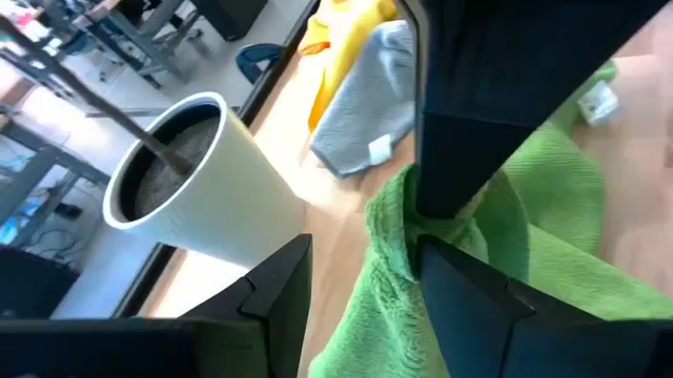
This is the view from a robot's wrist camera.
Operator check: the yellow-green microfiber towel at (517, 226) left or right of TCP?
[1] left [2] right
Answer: 2
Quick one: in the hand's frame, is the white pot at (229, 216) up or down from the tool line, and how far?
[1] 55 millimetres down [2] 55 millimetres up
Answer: 1
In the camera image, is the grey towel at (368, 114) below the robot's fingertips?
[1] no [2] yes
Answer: 1
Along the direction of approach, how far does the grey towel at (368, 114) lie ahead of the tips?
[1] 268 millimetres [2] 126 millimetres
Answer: 1
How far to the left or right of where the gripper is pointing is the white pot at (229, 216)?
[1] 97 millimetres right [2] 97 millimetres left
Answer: 2
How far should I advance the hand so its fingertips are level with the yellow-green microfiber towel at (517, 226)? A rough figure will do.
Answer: 25 millimetres
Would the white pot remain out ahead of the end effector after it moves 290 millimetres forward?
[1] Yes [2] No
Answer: 2
